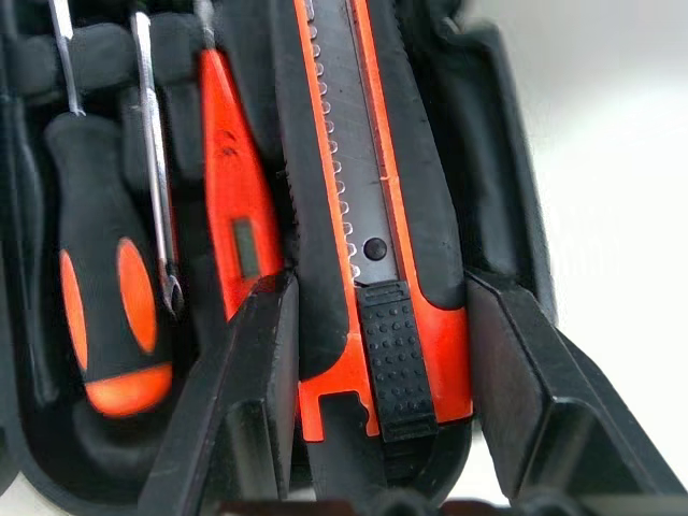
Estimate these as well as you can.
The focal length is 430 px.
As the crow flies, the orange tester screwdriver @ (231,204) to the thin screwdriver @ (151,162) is 3 centimeters.
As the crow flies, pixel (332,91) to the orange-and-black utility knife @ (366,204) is 3 centimeters.
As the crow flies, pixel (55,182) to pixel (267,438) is 10 centimeters.
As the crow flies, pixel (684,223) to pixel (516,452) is 11 centimeters.
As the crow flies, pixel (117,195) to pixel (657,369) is 17 centimeters.
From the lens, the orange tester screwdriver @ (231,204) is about 11 centimeters away.
